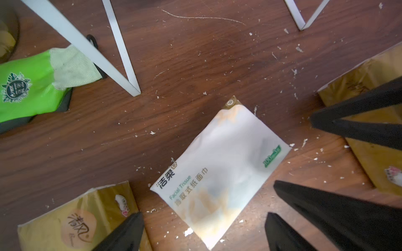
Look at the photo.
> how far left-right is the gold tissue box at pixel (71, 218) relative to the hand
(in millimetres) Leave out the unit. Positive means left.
+111
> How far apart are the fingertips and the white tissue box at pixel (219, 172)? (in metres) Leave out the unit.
0.053
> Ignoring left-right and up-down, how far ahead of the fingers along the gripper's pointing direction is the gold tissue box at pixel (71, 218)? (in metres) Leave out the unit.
0.015
